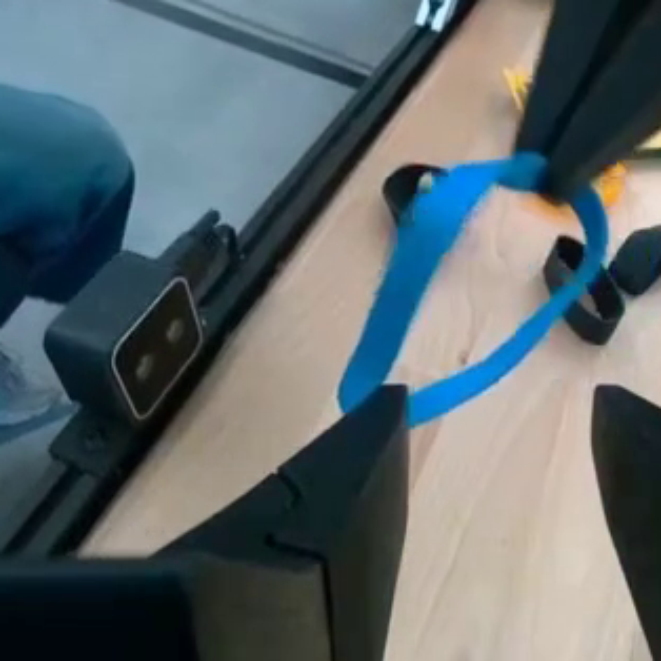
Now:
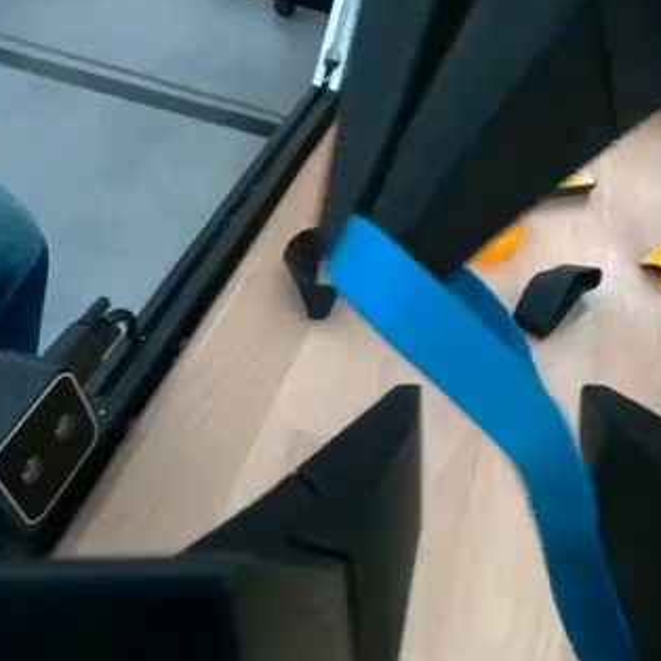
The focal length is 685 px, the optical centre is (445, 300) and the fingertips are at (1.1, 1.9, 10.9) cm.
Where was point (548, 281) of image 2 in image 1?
[644, 239]
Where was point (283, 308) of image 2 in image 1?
[379, 240]
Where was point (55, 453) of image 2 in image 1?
[165, 355]
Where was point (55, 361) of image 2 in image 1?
[171, 265]
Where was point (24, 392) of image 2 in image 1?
[142, 291]
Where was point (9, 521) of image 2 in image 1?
[122, 412]
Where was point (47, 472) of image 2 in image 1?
[156, 371]
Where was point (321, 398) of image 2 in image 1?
[415, 333]
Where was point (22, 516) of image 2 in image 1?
[132, 410]
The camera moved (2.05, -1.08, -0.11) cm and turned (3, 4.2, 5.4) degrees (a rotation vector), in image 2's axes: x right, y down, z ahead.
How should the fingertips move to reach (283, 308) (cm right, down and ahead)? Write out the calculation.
Match in image 1: (379, 240)
Lens distortion: small
Corrected for the turn = (379, 240) rotated by (-3, -4.2, -5.4) degrees = (324, 284)
Parallax in x = 324 - 283 = 41 px
Pixels from centre = 324 - 445 = -121 px
Depth = (focal length * move right - pixels from centre * move ahead) / parallax = (685 * 2.05 - (-121) * (-0.11)) / 41 = (1404.25 - 13.31) / 41 = 1390.94 / 41 = 33.9 cm
Right of the camera = (x - centre x) * depth / focal length = (283 - 445) * 33.9 / 685 = -8.0 cm
Down from the camera = (y - centre y) * depth / focal length = (308 - 300) * 33.9 / 685 = 0.4 cm
Offset = (right, down, depth) - fingertips = (-8.0, 0.4, 33.9) - (1.1, 1.9, 10.9) = (-9.1, -1.5, 23.0) cm
Would the fingertips close on that exact spot? no
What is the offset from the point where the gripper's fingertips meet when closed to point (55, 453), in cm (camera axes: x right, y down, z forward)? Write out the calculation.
Match in image 1: (165, 355)
Lens distortion: small
Corrected for the turn = (165, 355) rotated by (-3, -4.2, -5.4) degrees = (111, 423)
Parallax in x = 111 - 55 = 56 px
Pixels from centre = 111 - 445 = -334 px
Depth = (focal length * move right - pixels from centre * move ahead) / parallax = (685 * 2.05 - (-334) * (-0.11)) / 56 = (1404.25 - 36.74) / 56 = 1367.51 / 56 = 24.4 cm
Right of the camera: about -14.1 cm
Down from the camera: about 5.5 cm
Offset = (right, down, depth) - fingertips = (-14.1, 5.5, 24.4) - (1.1, 1.9, 10.9) = (-15.2, 3.6, 13.5) cm
Would the fingertips close on that exact spot? no
